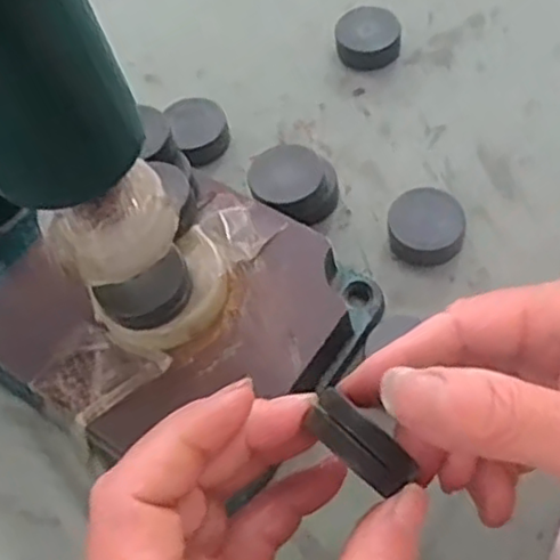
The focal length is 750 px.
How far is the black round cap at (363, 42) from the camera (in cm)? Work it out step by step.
Opposite edges: (334, 37), (401, 37)
Real size ≈ 3.4 cm
Apparent size = 401 − 334 = 67 px
Distance from the camera = focal length × real size ÷ apparent size = 750 × 3.4 ÷ 67 = 38.1 cm
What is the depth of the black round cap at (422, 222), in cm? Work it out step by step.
Opposite edges: (426, 186), (426, 267)
Real size ≈ 3.5 cm
Apparent size = 267 − 186 = 81 px
Distance from the camera = focal length × real size ÷ apparent size = 750 × 3.5 ÷ 81 = 32.4 cm
